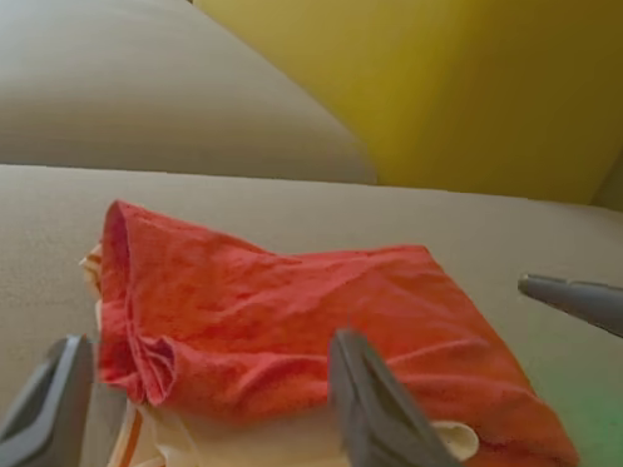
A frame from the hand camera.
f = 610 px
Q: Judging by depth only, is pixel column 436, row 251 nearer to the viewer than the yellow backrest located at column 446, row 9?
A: Yep.
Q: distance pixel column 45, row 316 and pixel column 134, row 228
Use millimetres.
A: The distance is about 65 mm.
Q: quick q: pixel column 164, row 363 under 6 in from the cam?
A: Nope.
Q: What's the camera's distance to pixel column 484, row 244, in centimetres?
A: I'd estimate 51.6 cm.
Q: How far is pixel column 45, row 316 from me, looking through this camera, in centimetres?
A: 28.5 cm, roughly.
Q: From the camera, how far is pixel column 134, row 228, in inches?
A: Roughly 11.0 in.
